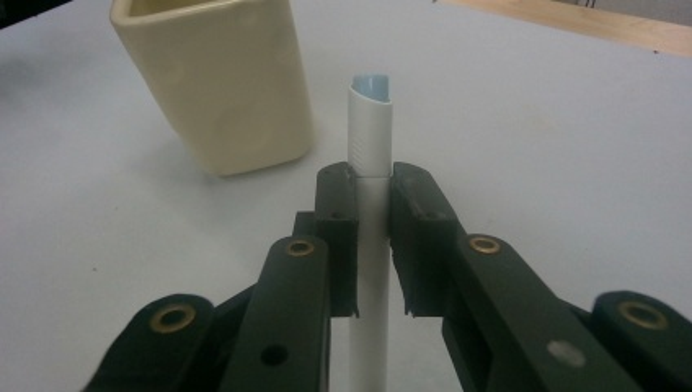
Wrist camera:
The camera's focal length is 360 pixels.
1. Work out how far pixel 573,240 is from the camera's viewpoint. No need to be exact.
roughly 191 mm
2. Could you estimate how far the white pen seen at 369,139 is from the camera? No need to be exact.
roughly 97 mm
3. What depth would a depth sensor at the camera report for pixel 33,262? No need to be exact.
roughly 205 mm
